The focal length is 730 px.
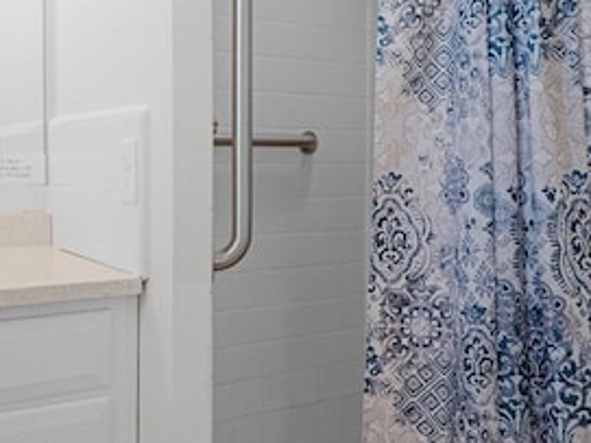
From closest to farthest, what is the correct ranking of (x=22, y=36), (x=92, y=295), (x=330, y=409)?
(x=92, y=295) → (x=22, y=36) → (x=330, y=409)

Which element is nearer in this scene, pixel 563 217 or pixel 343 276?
pixel 563 217

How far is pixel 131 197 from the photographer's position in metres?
1.38

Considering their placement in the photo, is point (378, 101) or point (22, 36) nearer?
point (378, 101)

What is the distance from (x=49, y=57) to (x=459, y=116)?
1.06m

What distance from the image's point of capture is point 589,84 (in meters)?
1.42

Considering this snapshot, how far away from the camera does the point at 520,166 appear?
1410mm

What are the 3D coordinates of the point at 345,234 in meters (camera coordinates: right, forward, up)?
(0.17, 2.71, -0.04)

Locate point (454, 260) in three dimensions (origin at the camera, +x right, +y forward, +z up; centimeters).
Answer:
(29, 143, -7)

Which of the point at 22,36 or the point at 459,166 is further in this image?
the point at 22,36

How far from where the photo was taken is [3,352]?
4.06 ft

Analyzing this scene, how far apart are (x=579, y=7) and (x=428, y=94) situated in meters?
0.30

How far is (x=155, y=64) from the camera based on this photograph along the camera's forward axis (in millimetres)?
1304

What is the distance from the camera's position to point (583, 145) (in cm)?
143

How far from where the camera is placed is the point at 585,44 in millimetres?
1409

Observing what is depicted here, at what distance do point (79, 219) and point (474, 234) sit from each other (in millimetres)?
848

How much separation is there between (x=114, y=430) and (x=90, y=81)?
75 cm

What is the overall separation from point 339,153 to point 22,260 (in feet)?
4.47

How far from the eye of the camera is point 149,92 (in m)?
1.33

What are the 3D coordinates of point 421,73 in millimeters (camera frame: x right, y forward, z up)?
(238, 1451, 290)

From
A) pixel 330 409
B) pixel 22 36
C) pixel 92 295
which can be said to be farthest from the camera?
pixel 330 409

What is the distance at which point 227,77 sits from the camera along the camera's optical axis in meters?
2.33

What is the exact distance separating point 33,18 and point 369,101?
52.3 inches
